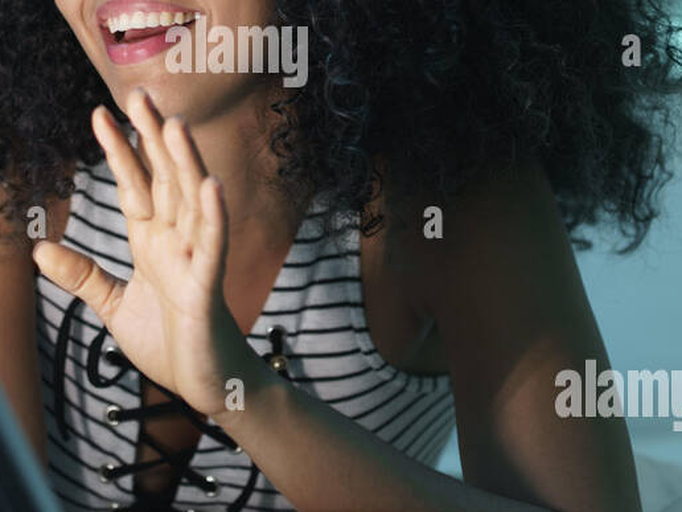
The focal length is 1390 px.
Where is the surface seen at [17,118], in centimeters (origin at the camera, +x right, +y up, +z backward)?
(-29, 12, -122)

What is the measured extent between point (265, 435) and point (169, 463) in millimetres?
250

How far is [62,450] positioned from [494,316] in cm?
38

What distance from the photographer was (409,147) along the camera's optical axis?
1.13m

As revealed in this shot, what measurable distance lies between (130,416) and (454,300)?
0.90ft

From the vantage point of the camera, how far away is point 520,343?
1.06m

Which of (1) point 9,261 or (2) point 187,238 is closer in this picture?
(2) point 187,238

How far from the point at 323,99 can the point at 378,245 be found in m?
0.13

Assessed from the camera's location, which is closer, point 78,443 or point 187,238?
point 187,238

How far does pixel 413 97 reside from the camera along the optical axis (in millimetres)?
1135

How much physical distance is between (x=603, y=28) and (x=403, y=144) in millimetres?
242

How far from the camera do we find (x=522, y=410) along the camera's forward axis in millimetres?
1037

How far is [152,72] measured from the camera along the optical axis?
1027 millimetres

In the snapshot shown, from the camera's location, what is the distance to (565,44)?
3.99 ft

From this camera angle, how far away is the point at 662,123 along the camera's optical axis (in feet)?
4.53

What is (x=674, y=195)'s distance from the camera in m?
2.07

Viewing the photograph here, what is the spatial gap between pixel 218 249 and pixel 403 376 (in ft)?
1.35

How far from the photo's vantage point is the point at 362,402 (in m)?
1.16

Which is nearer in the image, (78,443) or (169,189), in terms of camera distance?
(169,189)

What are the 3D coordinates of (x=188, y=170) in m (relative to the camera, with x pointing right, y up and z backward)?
(-0.09, 0.05, -0.81)

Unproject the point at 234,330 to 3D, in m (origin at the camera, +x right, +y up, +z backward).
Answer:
(-0.06, -0.04, -0.85)
